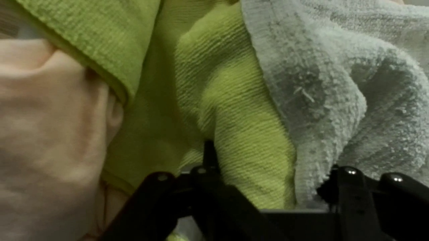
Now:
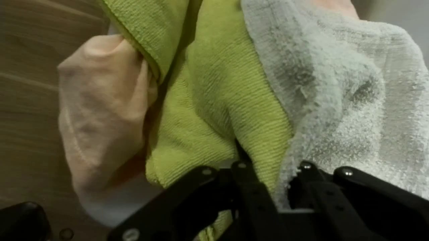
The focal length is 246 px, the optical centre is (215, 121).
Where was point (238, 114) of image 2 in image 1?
moved
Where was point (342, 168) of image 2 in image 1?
on the gripper
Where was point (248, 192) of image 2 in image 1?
on the gripper
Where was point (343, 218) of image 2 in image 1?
on the gripper
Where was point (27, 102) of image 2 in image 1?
out of view
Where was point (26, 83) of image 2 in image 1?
out of view
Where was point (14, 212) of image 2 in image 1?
out of view
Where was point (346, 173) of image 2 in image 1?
on the gripper
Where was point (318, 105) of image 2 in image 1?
moved
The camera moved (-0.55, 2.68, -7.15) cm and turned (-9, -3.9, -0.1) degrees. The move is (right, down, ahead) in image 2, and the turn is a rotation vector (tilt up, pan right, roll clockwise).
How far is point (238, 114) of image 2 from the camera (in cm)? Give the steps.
In image 1: it moved, so can't triangulate
Estimated depth ≈ 13.6 cm
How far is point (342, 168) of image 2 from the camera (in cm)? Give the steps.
In image 1: it moves with the camera, so can't triangulate
Estimated depth ≈ 12.2 cm
